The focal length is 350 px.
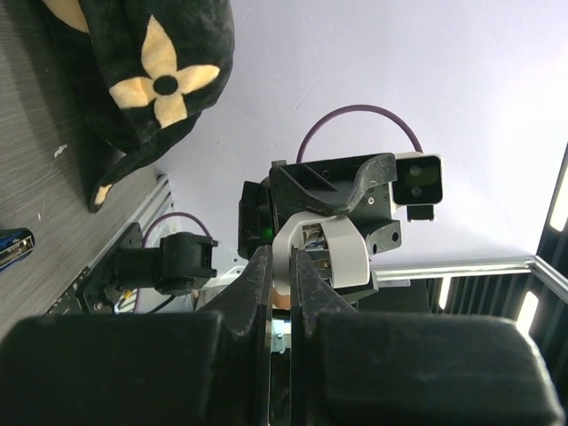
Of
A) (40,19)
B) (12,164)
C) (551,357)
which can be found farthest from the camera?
(551,357)

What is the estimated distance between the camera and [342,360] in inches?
1.27

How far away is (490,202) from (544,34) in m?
0.363

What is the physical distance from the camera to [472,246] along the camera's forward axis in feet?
2.947

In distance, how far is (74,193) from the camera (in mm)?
444

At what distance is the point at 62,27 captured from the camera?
14.69 inches

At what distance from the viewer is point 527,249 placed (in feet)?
2.962

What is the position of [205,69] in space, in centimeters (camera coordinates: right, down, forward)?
(-10.2, -18.7, 44.8)

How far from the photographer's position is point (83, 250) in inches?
18.03

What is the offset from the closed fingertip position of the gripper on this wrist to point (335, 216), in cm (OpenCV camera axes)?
(3.0, -1.6, 4.3)

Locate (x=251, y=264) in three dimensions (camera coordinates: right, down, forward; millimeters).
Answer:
(-11, 17, 120)

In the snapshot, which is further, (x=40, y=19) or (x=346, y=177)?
(x=40, y=19)

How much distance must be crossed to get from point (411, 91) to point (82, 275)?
0.680m

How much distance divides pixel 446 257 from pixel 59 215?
867 mm

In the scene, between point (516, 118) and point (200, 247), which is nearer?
point (200, 247)

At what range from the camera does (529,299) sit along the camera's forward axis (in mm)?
2306

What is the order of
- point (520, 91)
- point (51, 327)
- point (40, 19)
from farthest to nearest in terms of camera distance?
point (520, 91) → point (40, 19) → point (51, 327)

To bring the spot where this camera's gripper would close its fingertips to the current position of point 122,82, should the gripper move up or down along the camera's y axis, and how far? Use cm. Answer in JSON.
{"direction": "up", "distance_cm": 16.4}

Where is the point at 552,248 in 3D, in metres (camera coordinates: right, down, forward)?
(1.613, 0.202, 2.070)

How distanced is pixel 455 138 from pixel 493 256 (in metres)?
0.361

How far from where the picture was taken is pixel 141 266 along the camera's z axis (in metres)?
0.511

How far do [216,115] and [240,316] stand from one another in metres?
0.717

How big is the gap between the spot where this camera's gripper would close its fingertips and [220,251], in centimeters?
39.6

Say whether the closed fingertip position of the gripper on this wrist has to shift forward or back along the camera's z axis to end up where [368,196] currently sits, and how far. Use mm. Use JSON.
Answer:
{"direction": "forward", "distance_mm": 128}

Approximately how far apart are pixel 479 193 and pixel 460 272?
21.4 cm

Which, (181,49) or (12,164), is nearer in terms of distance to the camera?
(12,164)

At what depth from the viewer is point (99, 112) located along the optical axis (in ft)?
1.419
